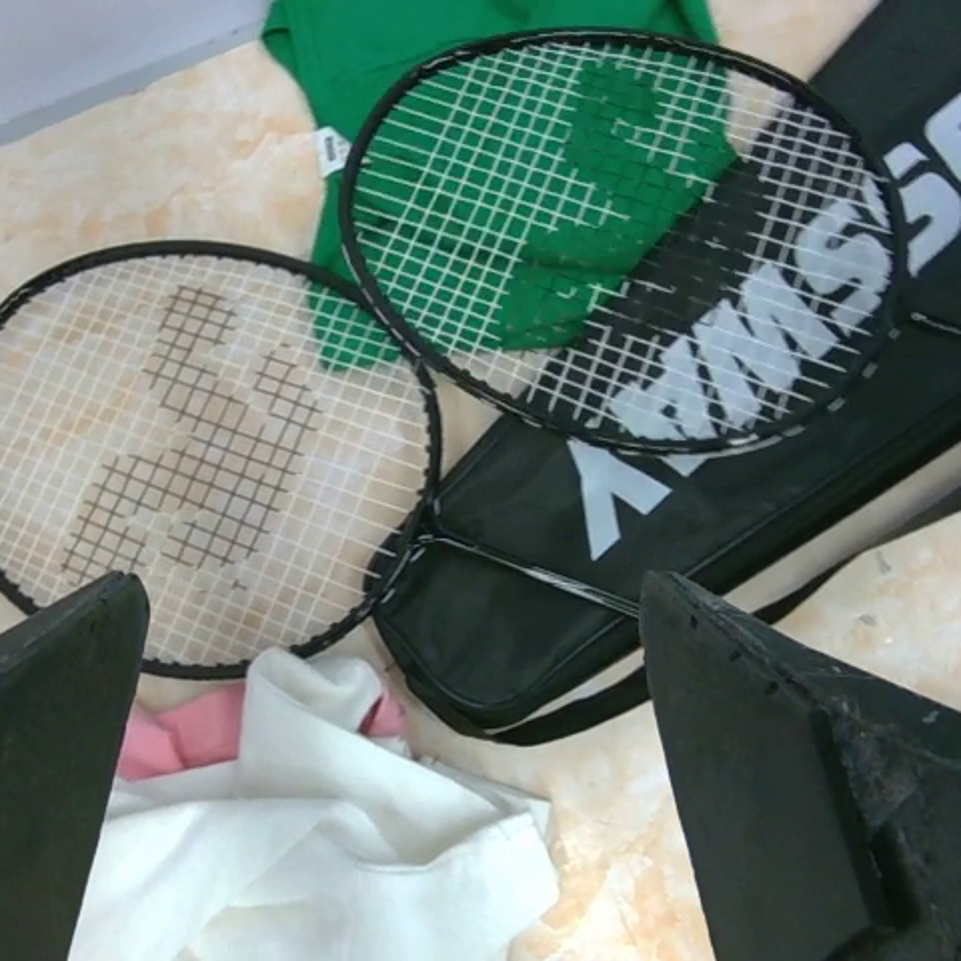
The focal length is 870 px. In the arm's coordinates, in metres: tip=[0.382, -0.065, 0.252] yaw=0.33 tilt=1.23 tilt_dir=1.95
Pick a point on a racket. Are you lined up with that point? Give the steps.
Racket: at (165, 449)
Spot straight below the gripper: (467, 713)
Gap right in the image ~ -0.141 m
Gap up in the image ~ 0.124 m
Image right, in the arm's axes = (cos(yaw), sin(yaw)) = (cos(0.33), sin(0.33)) = (0.946, 0.324)
Image up, in the arm's axes = (-sin(yaw), cos(yaw)) = (-0.324, 0.946)
Move = gap right * image right + gap up * image up = -0.141 * (0.946, 0.324) + 0.124 * (-0.324, 0.946) = (-0.174, 0.072) m
New position = tip + move = (0.382, -0.065) + (-0.174, 0.072) = (0.208, 0.007) m
Length of the move = sqrt((-0.174)**2 + 0.072**2) = 0.188 m
Lined up (within 0.02 m)? 0.188 >= 0.02, so no
